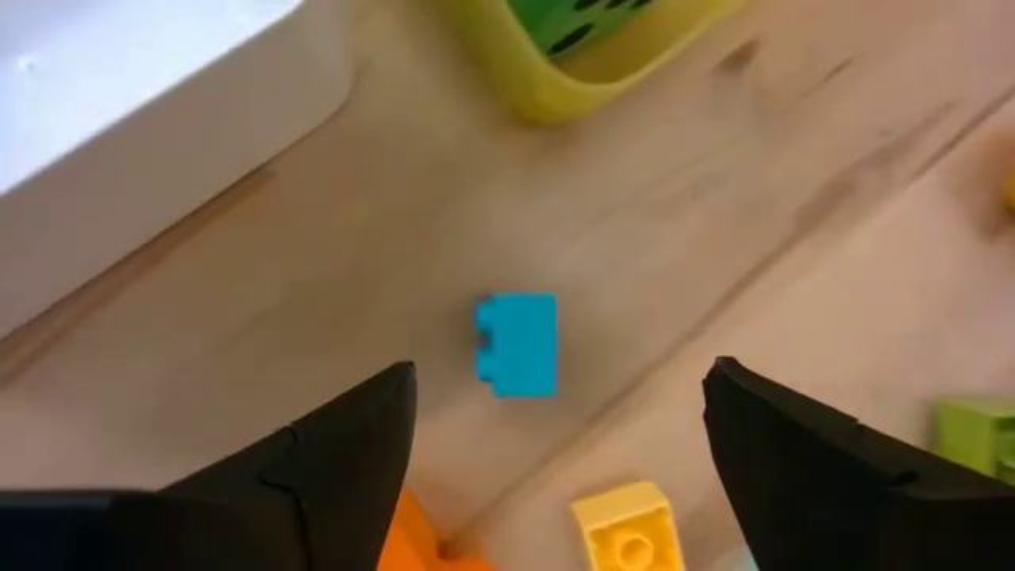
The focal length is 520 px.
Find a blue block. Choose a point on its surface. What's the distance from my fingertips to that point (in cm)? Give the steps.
Where the fingertips would meet: at (559, 380), depth ≈ 11.0 cm
Blue block: at (519, 343), depth ≈ 15.8 cm
Ahead = object depth - fingertip depth = 15.8 - 11.0 = 4.8 cm
Right of the fingertips ≈ -0.8 cm
Down from the fingertips ≈ -0.3 cm
Distance = √(ahead² + right² + down²) = √(4.8² + (-0.8)² + (-0.3)²) = 4.9 cm
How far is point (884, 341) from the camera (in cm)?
20.8
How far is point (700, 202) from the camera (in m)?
0.196
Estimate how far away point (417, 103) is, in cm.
18.1
